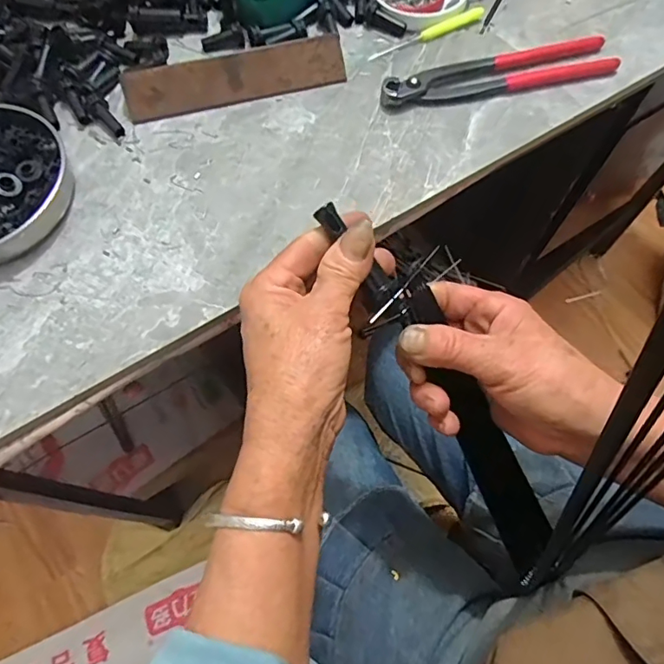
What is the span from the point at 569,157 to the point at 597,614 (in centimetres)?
66.2

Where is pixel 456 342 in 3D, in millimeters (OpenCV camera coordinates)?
(68, 6, 274)

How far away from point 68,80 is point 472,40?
1.167ft

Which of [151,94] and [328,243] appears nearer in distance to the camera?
[328,243]

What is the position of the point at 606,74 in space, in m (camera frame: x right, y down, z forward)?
(0.234, -0.219, 0.426)

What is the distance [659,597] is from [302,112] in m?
0.402

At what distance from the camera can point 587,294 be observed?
1.240 meters

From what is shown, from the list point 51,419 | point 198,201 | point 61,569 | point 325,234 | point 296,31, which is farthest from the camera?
point 61,569

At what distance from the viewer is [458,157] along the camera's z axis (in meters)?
0.397

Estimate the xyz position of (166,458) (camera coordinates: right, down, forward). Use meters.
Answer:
(-0.375, 0.285, 1.131)

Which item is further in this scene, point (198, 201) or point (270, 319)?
point (198, 201)

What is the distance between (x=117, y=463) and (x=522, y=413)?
1.016 m

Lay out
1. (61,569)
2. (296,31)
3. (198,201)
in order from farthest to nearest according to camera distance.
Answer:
(61,569)
(296,31)
(198,201)

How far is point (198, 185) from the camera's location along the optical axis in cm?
39.1

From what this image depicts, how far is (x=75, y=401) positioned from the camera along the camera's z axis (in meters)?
0.327

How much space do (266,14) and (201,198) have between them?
0.642 ft

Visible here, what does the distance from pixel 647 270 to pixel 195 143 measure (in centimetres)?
126.9

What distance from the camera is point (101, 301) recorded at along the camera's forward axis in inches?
13.79

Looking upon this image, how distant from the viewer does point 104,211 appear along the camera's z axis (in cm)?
38.2

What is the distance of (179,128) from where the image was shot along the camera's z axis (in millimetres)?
415

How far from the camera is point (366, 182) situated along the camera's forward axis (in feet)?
1.273

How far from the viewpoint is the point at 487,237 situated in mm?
954

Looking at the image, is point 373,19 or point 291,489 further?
point 373,19
